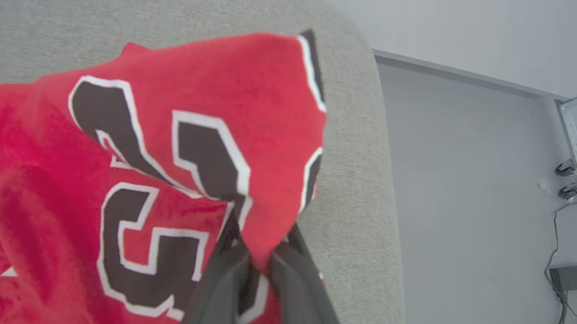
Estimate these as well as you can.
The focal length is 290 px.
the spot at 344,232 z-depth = 261 mm
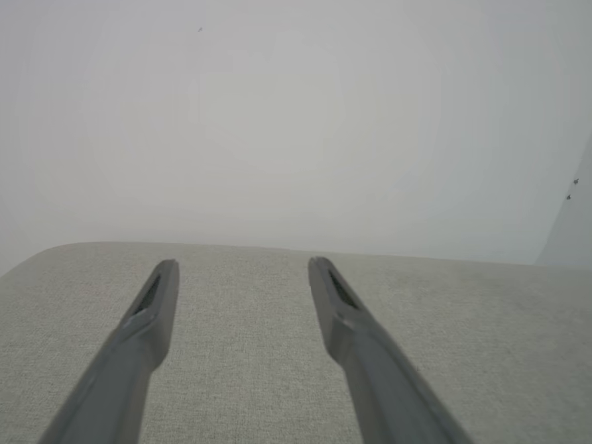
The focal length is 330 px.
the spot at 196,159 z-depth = 629 mm
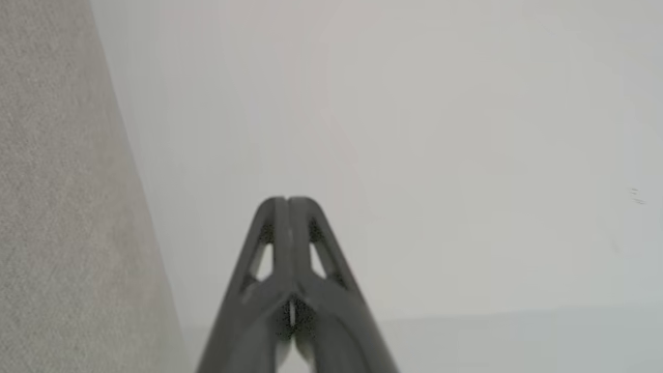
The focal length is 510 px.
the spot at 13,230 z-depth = 230 mm
